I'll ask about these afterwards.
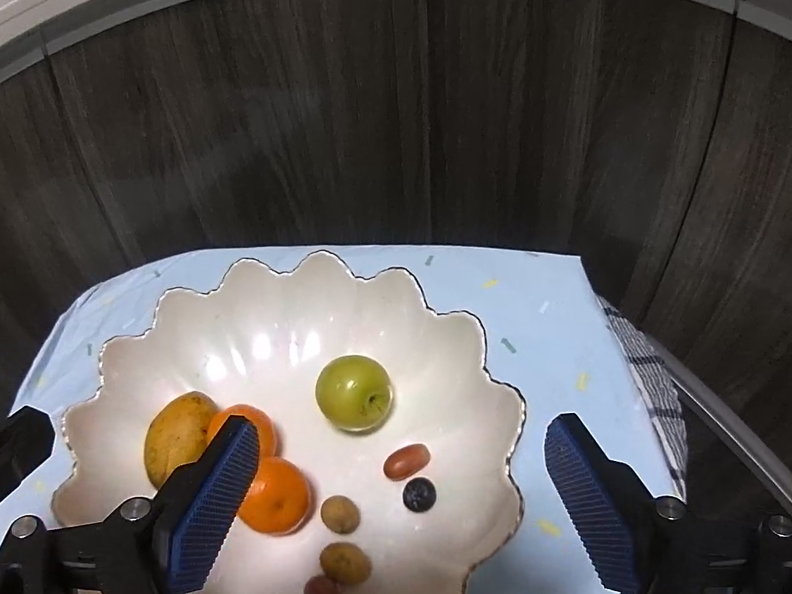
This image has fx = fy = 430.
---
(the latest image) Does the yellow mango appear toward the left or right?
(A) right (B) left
(B) left
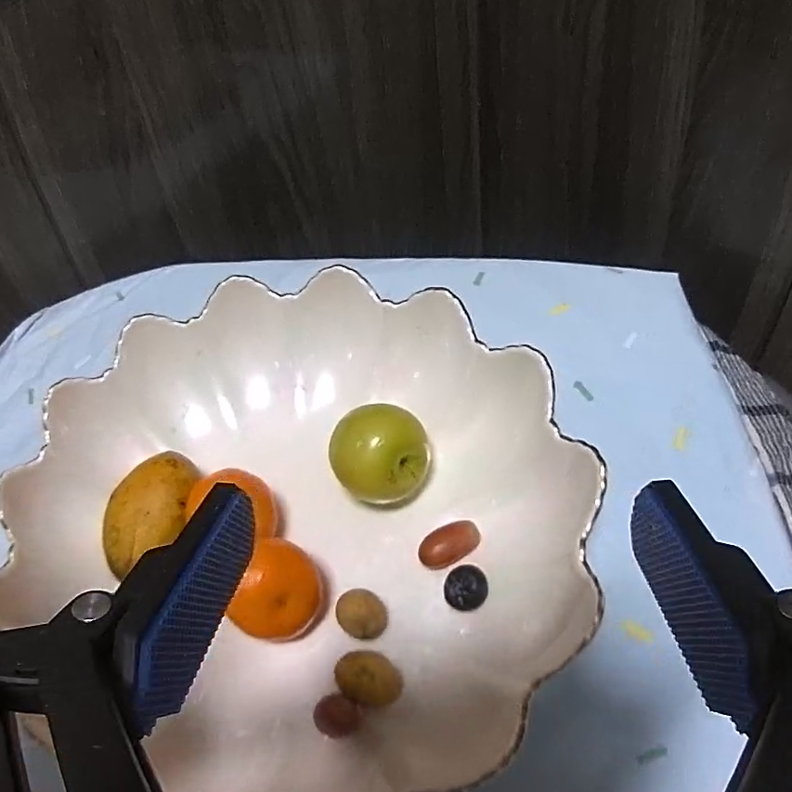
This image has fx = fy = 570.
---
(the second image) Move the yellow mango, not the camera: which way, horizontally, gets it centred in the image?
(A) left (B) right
(B) right
